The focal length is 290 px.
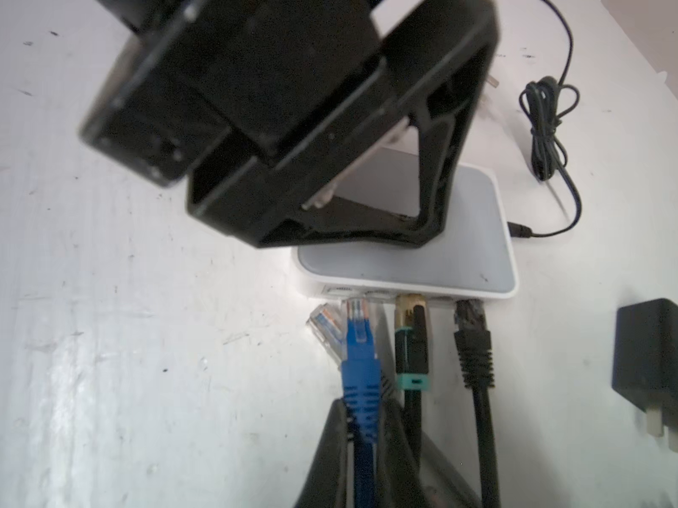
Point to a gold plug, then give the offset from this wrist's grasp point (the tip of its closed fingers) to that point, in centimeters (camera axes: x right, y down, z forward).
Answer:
(407,316), offset (2.1, -2.5, 1.9)

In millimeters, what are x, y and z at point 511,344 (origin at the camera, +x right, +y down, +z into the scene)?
(87, 43, 137)

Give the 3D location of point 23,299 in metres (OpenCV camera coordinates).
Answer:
(-0.107, 0.014, 0.107)

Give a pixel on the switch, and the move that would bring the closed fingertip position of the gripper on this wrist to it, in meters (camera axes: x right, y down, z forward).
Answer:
[463,246], offset (0.050, -0.052, 0.030)

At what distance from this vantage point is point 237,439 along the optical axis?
0.103 meters

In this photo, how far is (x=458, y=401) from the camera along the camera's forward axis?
12.2cm

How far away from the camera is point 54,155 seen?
127mm

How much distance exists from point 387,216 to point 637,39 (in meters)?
0.530

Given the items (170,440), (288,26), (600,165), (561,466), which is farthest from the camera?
(600,165)

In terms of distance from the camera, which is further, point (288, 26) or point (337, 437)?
point (337, 437)

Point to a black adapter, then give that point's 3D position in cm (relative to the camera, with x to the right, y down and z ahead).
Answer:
(670, 365), at (15.6, 4.9, 12.2)

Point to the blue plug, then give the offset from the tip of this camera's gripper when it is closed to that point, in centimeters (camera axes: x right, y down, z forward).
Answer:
(358,339), offset (0.0, -2.1, 0.6)

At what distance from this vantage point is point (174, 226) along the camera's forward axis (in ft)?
0.412

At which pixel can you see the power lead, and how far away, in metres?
(521, 230), 0.157 metres

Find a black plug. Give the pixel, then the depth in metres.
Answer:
[472,339], 0.115 metres

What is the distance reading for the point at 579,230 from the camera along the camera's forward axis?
0.179 m

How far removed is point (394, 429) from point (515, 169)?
18.4 centimetres

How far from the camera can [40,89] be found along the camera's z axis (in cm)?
13.6

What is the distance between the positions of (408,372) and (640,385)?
0.401ft

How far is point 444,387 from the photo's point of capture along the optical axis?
0.123 meters

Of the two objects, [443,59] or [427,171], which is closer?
[443,59]

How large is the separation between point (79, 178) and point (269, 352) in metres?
0.103

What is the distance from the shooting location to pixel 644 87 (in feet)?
0.940
